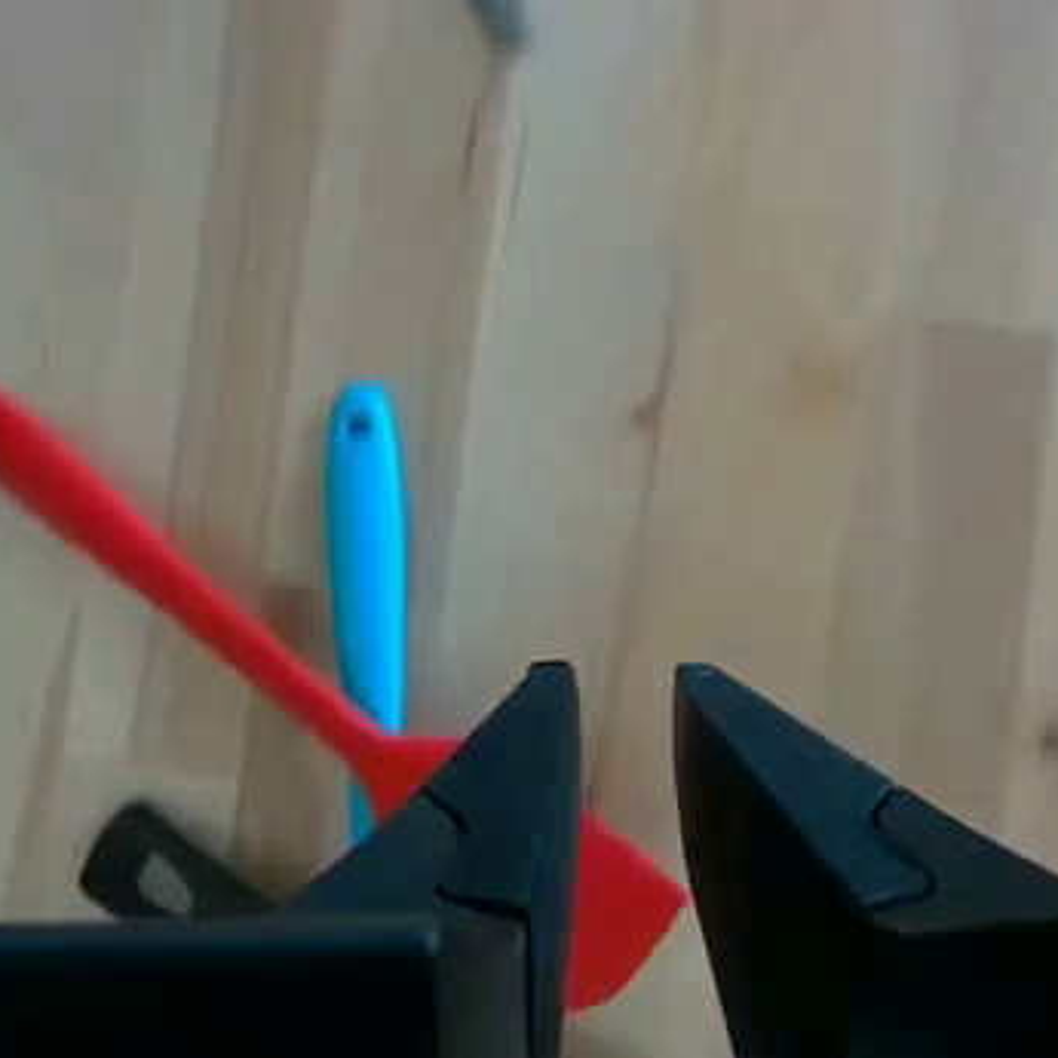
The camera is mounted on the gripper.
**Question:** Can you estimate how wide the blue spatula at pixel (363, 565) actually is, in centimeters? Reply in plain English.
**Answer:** For the blue spatula at pixel (363, 565), the width is 1.7 centimeters.

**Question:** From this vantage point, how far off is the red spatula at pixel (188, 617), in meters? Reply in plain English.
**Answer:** Relative to the camera, the red spatula at pixel (188, 617) sits at a depth of 0.228 meters.

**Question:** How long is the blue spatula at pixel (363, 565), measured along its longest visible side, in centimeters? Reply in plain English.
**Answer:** The estimate for the length of the blue spatula at pixel (363, 565) is 7.4 centimeters.

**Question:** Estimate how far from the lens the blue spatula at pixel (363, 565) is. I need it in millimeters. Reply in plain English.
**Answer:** The z-distance from the camera to the blue spatula at pixel (363, 565) is 225 millimeters.

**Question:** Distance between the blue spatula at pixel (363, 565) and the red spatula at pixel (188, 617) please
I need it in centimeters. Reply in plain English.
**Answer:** The distance of the blue spatula at pixel (363, 565) from the red spatula at pixel (188, 617) is about 4.3 centimeters.

